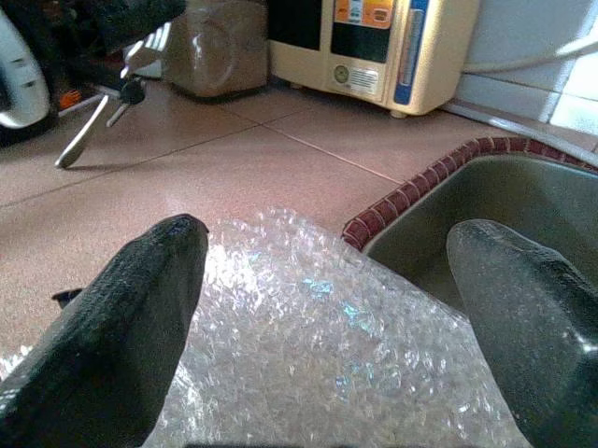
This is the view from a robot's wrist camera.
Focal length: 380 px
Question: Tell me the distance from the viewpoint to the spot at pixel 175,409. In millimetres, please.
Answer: approx. 133mm

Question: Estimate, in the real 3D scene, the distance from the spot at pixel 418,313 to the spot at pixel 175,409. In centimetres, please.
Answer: approx. 9.9cm

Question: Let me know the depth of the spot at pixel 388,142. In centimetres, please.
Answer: approx. 38.0cm

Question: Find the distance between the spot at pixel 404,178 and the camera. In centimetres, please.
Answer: approx. 32.4cm

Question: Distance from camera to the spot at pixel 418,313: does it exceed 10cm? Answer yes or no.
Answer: yes

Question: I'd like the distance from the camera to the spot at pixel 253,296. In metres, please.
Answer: approx. 0.163m

